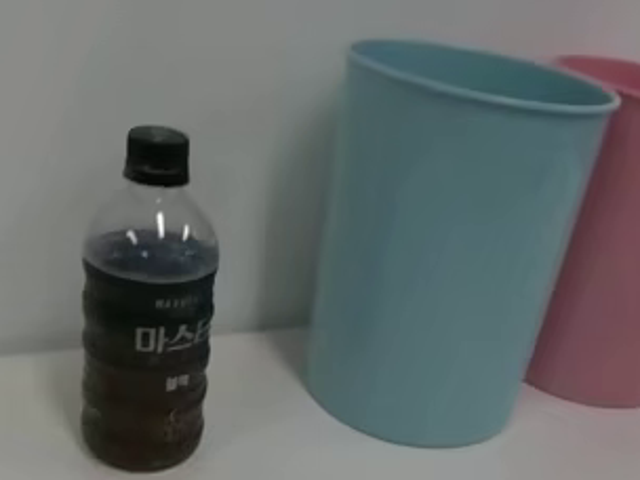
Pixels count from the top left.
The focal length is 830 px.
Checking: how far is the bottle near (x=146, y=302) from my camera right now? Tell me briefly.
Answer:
Maybe 16.0 in.
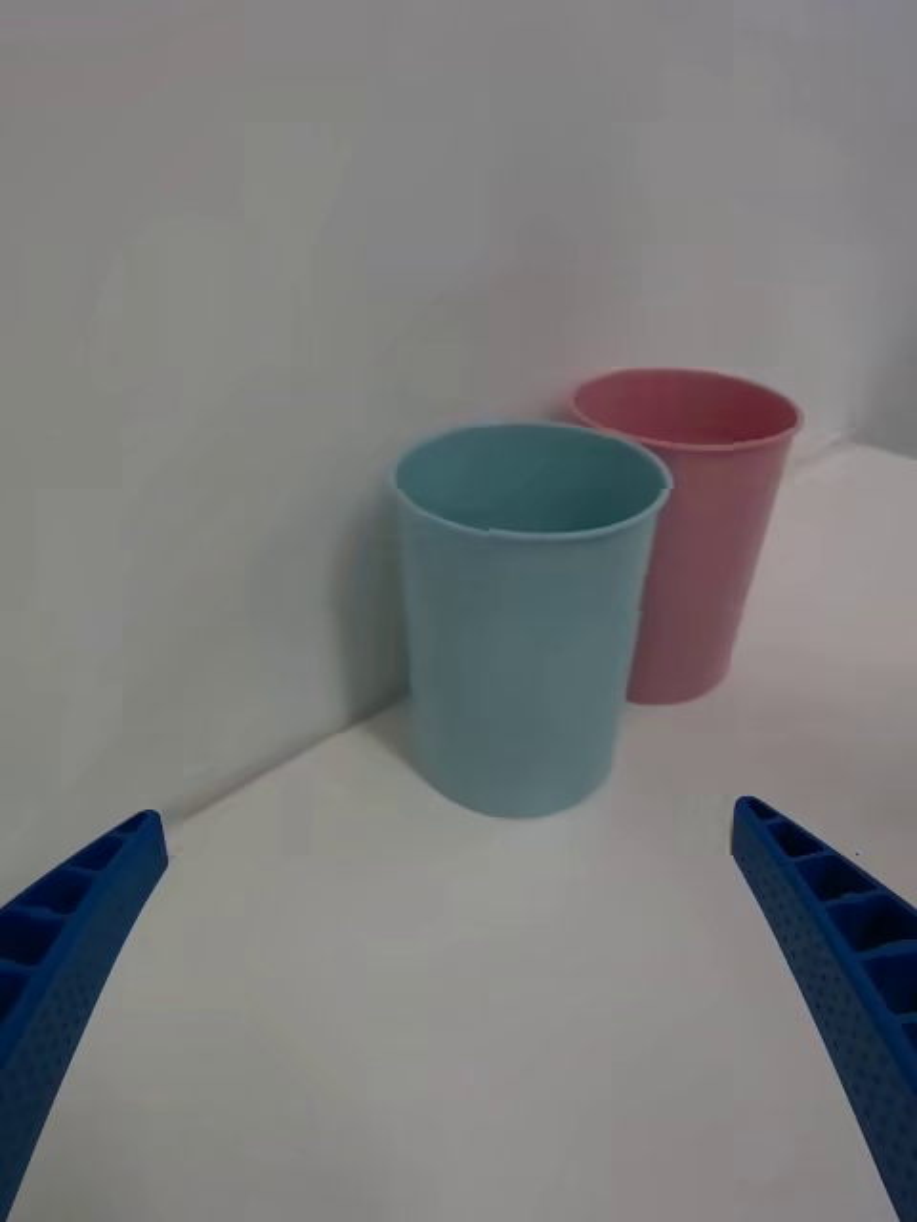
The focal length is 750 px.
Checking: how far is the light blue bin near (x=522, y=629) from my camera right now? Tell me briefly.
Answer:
Maybe 16.5 in.
